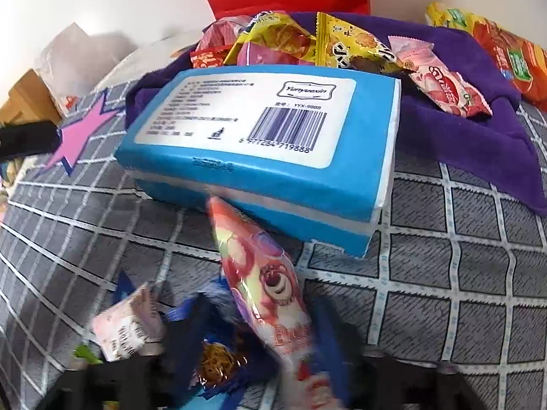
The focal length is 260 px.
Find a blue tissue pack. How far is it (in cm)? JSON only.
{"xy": [293, 144], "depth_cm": 10.1}
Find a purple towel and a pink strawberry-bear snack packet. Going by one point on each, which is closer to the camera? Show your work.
Purple towel: pixel (436, 136), depth ≈ 13.1 cm
Pink strawberry-bear snack packet: pixel (260, 275), depth ≈ 10.9 cm
Compare the depths: 10.9 < 13.1
Closer to the camera: pink strawberry-bear snack packet
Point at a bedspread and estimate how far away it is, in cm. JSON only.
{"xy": [467, 279], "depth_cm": 10.8}
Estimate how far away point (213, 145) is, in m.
0.113
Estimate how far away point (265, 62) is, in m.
0.187
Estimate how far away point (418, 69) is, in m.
0.161
